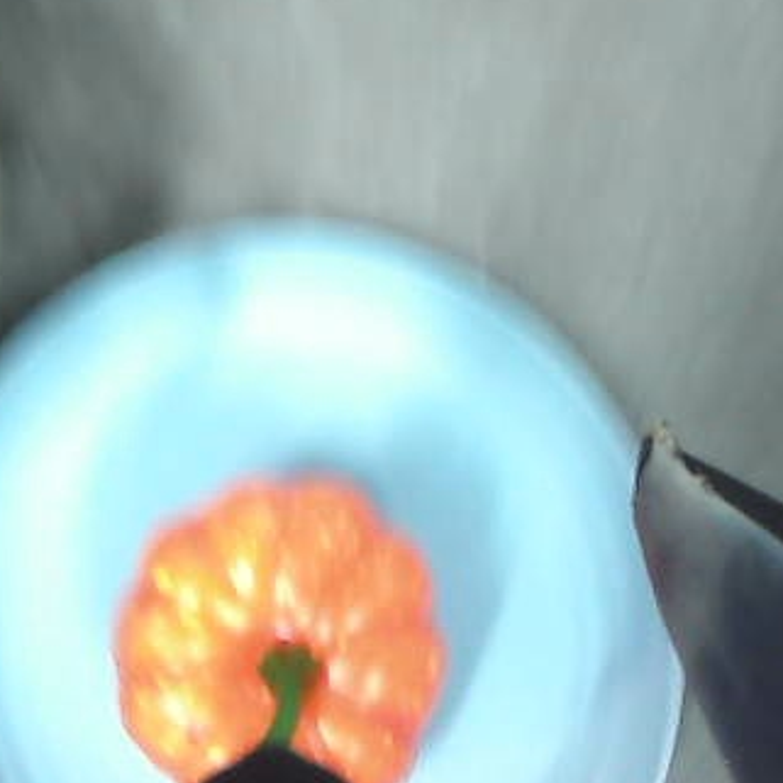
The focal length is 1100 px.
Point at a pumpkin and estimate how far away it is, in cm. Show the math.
Pixel: (276, 623)
Endpoints: (119, 627), (443, 645)
Span in the image = √((443 − 119)² + (645 − 627)²) = 324 px
Physical span ≈ 7.4 cm
Depth = focal length × physical span ÷ span in the image = 1100 × 7.4 ÷ 324 = 25.1 cm
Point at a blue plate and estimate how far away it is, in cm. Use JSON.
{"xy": [223, 354], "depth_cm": 32.6}
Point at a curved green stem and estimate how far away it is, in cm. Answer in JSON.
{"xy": [289, 669], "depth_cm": 24.1}
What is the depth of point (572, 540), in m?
0.298
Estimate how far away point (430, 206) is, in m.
0.342
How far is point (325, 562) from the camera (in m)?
0.249
